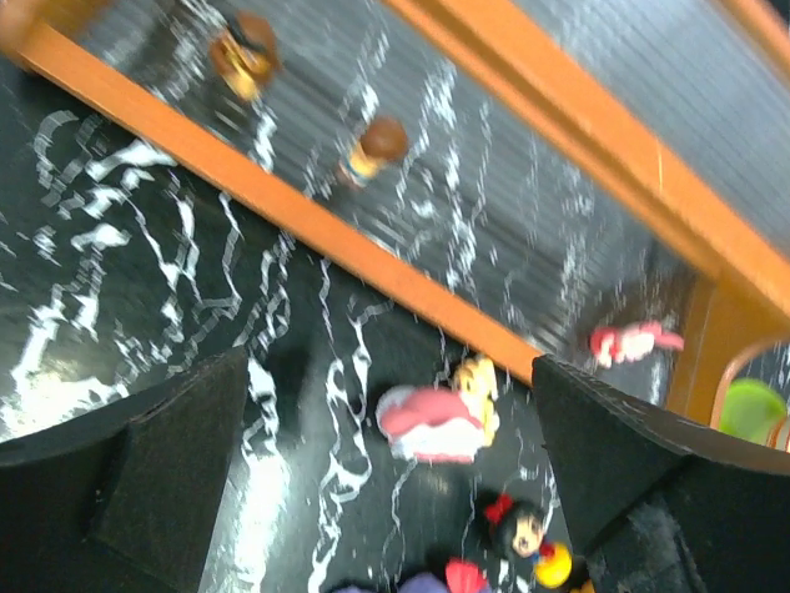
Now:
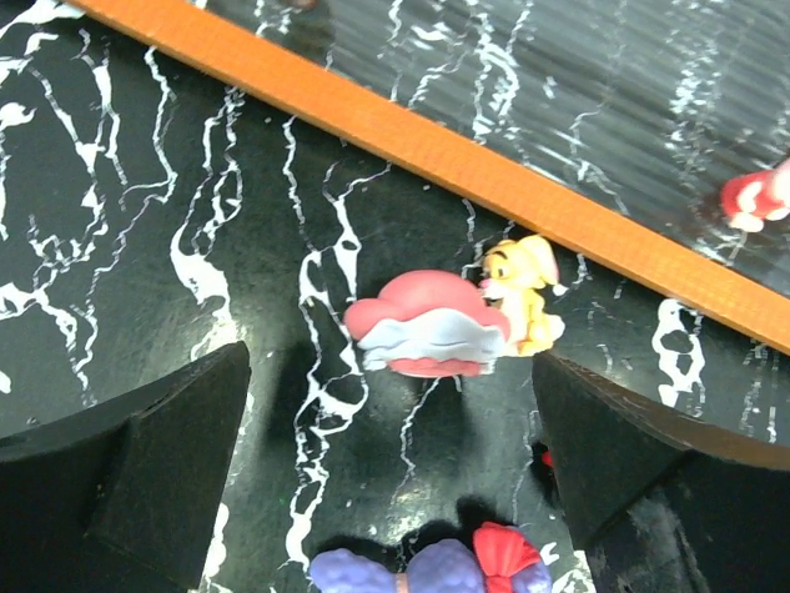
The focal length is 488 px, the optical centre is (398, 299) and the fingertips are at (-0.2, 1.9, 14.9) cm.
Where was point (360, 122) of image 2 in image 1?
[374, 268]
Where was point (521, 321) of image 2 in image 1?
[480, 418]
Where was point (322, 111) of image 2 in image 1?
[349, 258]
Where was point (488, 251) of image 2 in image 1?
[456, 367]
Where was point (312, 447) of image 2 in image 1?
[331, 511]
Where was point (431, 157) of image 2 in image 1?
[419, 297]
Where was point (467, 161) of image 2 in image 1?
[442, 302]
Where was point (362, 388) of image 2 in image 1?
[367, 466]
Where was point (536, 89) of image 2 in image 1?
[485, 255]
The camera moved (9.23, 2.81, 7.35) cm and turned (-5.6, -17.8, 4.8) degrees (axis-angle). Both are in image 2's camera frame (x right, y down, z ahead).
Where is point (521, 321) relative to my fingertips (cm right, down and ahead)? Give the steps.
In image 1: (480, 418)
Lens distortion: small
Without the rotation = (480, 418) rotated by (5.6, 17.8, -4.8) degrees = (656, 364)
Shift in x = 656 - 521 = 135 px
Pixels from centre = 656 - 398 = 258 px
Depth = (focal length * move right - pixels from centre * move ahead) / shift = (488 * 9.23 - 258 * 7.35) / 135 = (4504.24 - 1896.3) / 135 = 2607.94 / 135 = 19.3 cm
Right of the camera = (x - centre x) * depth / focal length = (521 - 398) * 19.3 / 488 = 4.9 cm
Down from the camera = (y - centre y) * depth / focal length = (321 - 299) * 19.3 / 488 = 0.9 cm
From the fingertips = (right, down, depth) - fingertips = (4.9, 0.9, 19.3) - (-0.2, 1.9, 14.9) = (5.1, -1.0, 4.4) cm
Between the fingers? no
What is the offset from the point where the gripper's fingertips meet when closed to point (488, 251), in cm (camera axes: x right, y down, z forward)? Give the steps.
In image 1: (456, 367)
Lens distortion: small
Without the rotation = (456, 367) rotated by (5.6, 17.8, -4.8) degrees = (624, 310)
Shift in x = 624 - 488 = 136 px
Pixels from centre = 624 - 398 = 226 px
Depth = (focal length * move right - pixels from centre * move ahead) / shift = (488 * 9.23 - 226 * 7.35) / 136 = (4504.24 - 1661.1) / 136 = 2843.14 / 136 = 20.9 cm
Right of the camera = (x - centre x) * depth / focal length = (488 - 398) * 20.9 / 488 = 3.9 cm
Down from the camera = (y - centre y) * depth / focal length = (251 - 299) * 20.9 / 488 = -2.1 cm
From the fingertips = (right, down, depth) - fingertips = (3.9, -2.1, 20.9) - (-0.2, 1.9, 14.9) = (4.1, -4.0, 6.0) cm
Between the fingers? no
